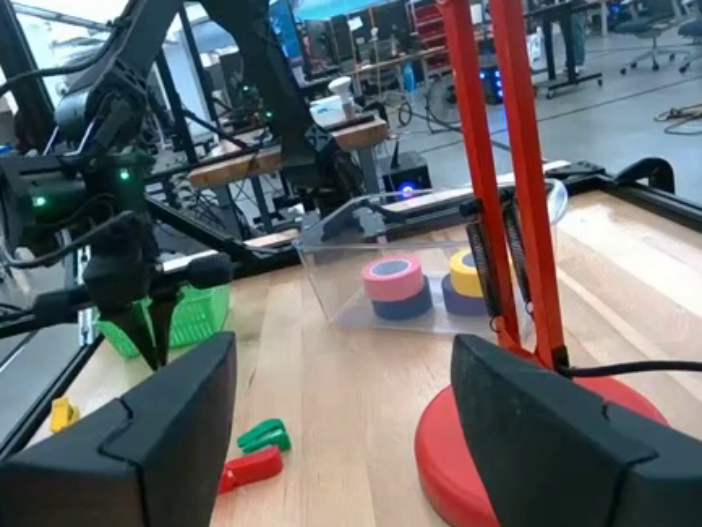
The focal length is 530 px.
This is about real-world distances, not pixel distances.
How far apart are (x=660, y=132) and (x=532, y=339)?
13.245 feet

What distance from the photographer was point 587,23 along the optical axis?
17.470 ft

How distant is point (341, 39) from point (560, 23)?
7.986ft

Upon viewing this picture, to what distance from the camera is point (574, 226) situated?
0.659 metres

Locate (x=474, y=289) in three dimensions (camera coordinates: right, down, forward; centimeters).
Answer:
(10.6, 2.3, 47.1)

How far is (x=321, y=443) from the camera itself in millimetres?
392

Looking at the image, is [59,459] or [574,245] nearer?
[59,459]

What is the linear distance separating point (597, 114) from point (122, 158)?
486.6 cm

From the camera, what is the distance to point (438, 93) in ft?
15.307

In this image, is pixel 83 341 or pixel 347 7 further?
pixel 347 7

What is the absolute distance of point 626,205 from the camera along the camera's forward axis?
68.6 centimetres

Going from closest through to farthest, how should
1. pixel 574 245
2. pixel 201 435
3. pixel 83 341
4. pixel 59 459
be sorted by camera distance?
pixel 59 459, pixel 201 435, pixel 574 245, pixel 83 341

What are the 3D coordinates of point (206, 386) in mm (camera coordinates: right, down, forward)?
(-22, 19, 79)

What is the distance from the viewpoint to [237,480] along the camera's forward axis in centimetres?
36.4

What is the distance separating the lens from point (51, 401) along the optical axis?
0.544m

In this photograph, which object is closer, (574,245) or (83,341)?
(574,245)

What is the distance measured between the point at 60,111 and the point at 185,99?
217.5cm

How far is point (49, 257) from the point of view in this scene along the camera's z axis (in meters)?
0.429

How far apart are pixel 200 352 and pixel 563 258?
22.01 inches

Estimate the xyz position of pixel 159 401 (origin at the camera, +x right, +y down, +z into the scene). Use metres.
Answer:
(-0.027, 0.019, 0.071)

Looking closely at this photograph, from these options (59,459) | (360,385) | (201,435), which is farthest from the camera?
(360,385)

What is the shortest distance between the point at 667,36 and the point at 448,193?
18.035 feet

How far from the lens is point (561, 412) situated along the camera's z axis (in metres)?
0.074
